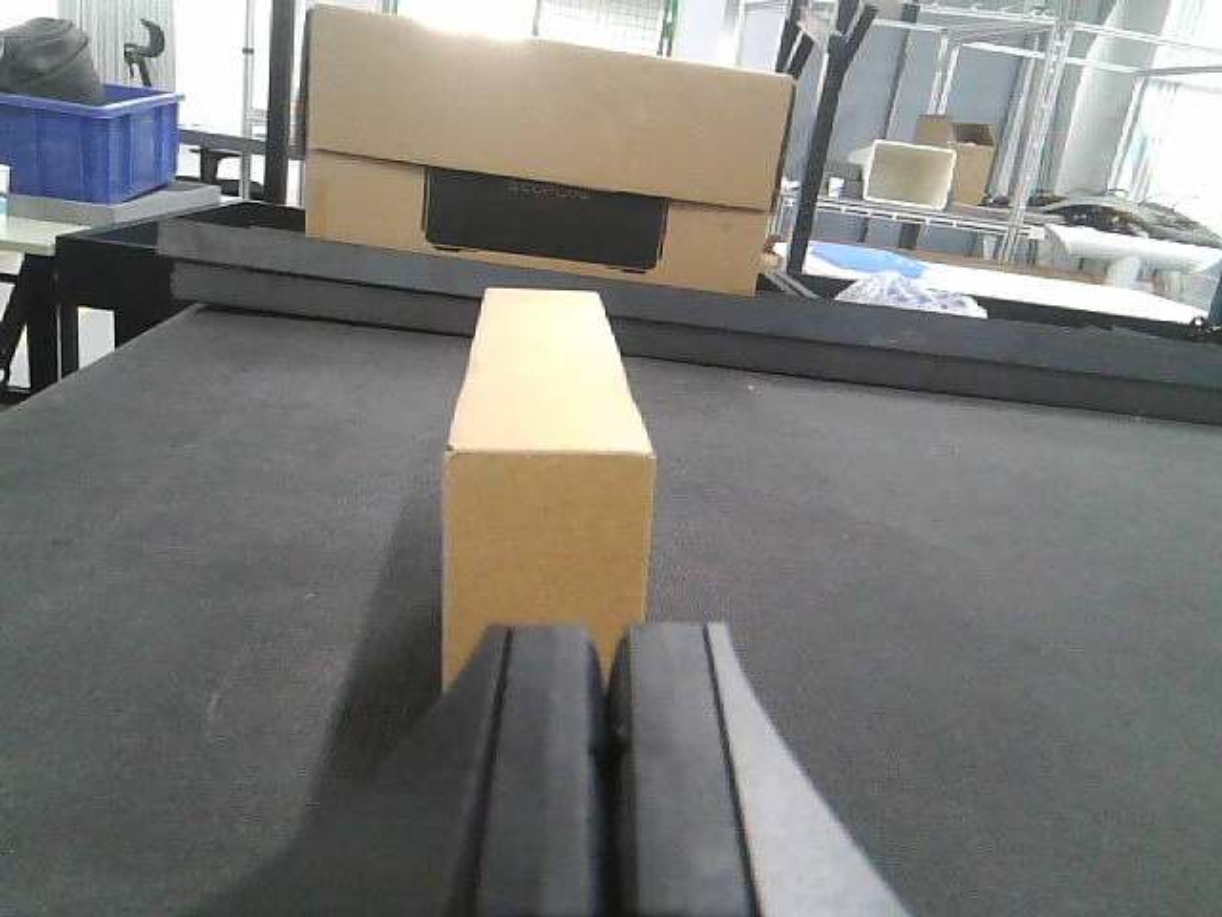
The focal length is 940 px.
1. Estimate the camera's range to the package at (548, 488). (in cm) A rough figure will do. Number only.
28
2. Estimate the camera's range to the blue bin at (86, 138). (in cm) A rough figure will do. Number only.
149
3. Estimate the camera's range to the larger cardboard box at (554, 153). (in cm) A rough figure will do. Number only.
94
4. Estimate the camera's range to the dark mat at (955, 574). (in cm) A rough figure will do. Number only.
58
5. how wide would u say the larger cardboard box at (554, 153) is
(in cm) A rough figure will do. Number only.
21
